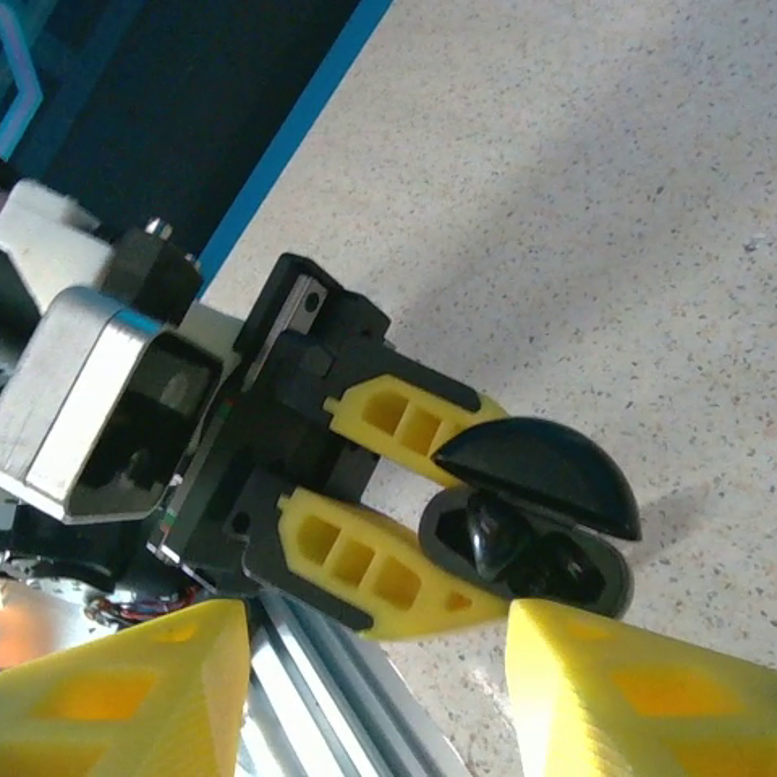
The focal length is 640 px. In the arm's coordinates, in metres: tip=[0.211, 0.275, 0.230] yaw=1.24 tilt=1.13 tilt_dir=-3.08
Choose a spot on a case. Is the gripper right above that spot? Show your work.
Case: at (534, 559)
Going straight down, the gripper lands at: (742, 708)
Error right in the image ≈ 0.001 m
Error up in the image ≈ 0.022 m
Image right, in the arm's axes = (cos(yaw), sin(yaw)) = (cos(1.24), sin(1.24)) = (0.325, 0.946)
Image up, in the arm's axes = (-sin(yaw), cos(yaw)) = (-0.946, 0.325)
Move = error right × image right + error up × image up = 0.001 × (0.325, 0.946) + 0.022 × (-0.946, 0.325) = (-0.020, 0.008) m
New position = tip + move = (0.211, 0.275) + (-0.020, 0.008) = (0.191, 0.283) m
Distance to move = √((-0.020)² + 0.008²) = 0.022 m
Lined up (within 0.02 m)? 0.022 ≥ 0.02, so no
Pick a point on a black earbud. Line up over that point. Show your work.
Black earbud: at (491, 533)
Going straight down, the gripper lands at: (742, 708)
Error right in the image ≈ -0.004 m
Error up in the image ≈ 0.026 m
Image right, in the arm's axes = (cos(yaw), sin(yaw)) = (cos(1.24), sin(1.24)) = (0.325, 0.946)
Image up, in the arm's axes = (-sin(yaw), cos(yaw)) = (-0.946, 0.325)
Move = error right × image right + error up × image up = -0.004 × (0.325, 0.946) + 0.026 × (-0.946, 0.325) = (-0.026, 0.005) m
New position = tip + move = (0.211, 0.275) + (-0.026, 0.005) = (0.185, 0.280) m
Distance to move = √((-0.026)² + 0.005²) = 0.026 m
Lined up before moving (within 0.02 m)? 0.026 ≥ 0.02, so no
